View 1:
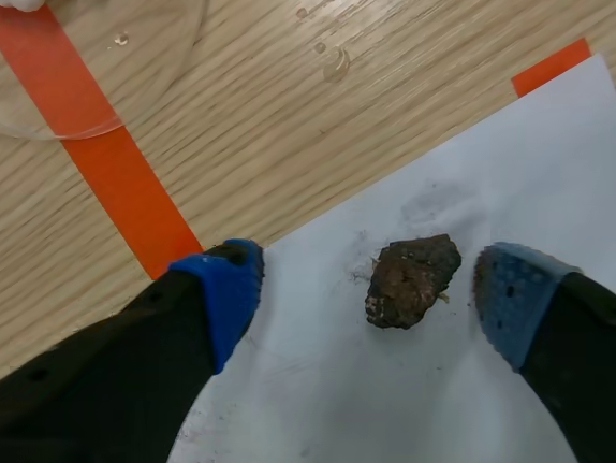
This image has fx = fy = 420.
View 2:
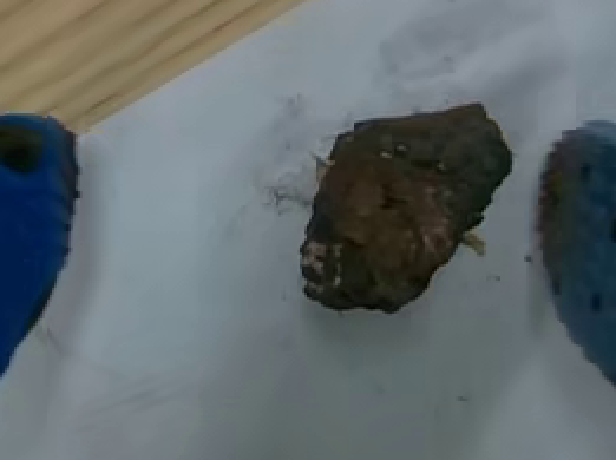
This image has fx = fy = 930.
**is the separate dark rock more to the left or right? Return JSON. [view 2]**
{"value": "right"}

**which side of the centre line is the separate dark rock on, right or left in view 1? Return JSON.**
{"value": "right"}

